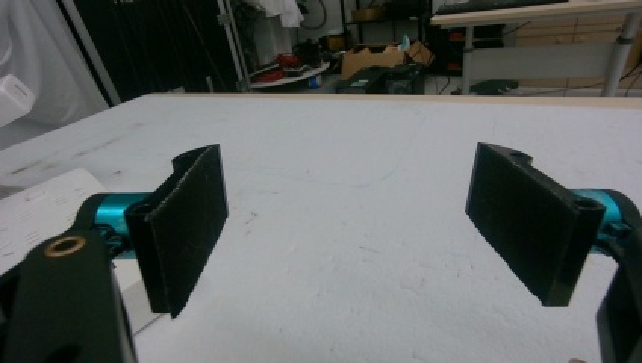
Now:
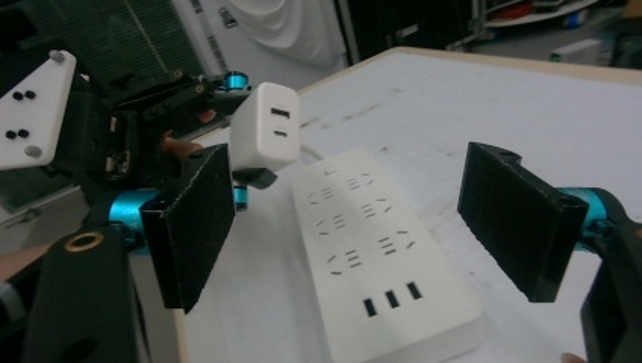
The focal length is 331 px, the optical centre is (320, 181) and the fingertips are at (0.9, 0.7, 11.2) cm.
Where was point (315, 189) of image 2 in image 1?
[9, 217]
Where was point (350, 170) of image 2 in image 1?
[61, 189]
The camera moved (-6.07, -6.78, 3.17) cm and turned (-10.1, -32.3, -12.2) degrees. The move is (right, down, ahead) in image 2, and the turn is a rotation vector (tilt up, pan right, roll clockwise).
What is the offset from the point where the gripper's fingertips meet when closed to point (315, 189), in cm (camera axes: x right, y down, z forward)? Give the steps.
In image 1: (9, 217)
Lens distortion: small
Corrected for the turn = (9, 217) rotated by (10.1, 32.3, 12.2) degrees = (259, 123)
Shift in y = 123 − 189 = -66 px
Pixels from centre = 123 − 181 = -58 px
Depth = (focal length × move down − pixels from centre × move ahead) / shift = (331 × (-6.78) − (-58) × 3.17) / (-66) = (-2244.18 − (-183.86)) / (-66) = -2060.32 / (-66) = 31.2 cm
Right of the camera = (x − centre x) × depth / focal length = (315 − 320) × 31.2 / 331 = -0.5 cm
Down from the camera = (y − centre y) × depth / focal length = (189 − 181) × 31.2 / 331 = 0.8 cm
From the fingertips = (right, down, depth) − fingertips = (-0.5, 0.8, 31.2) − (0.9, 0.7, 11.2) = (-1.4, 0.1, 20.0) cm
Between the fingers? no
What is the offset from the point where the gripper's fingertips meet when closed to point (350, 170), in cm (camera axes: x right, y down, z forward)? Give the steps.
In image 1: (61, 189)
Lens distortion: small
Corrected for the turn = (61, 189) rotated by (10.1, 32.3, 12.2) degrees = (292, 107)
Shift in y = 107 − 170 = -63 px
Pixels from centre = 107 − 181 = -74 px
Depth = (focal length × move down − pixels from centre × move ahead) / shift = (331 × (-6.78) − (-74) × 3.17) / (-63) = (-2244.18 − (-234.58)) / (-63) = -2009.6 / (-63) = 31.9 cm
Right of the camera = (x − centre x) × depth / focal length = (350 − 320) × 31.9 / 331 = 2.9 cm
Down from the camera = (y − centre y) × depth / focal length = (170 − 181) × 31.9 / 331 = -1.1 cm
From the fingertips = (right, down, depth) − fingertips = (2.9, -1.1, 31.9) − (0.9, 0.7, 11.2) = (2.0, -1.8, 20.7) cm
Between the fingers? no
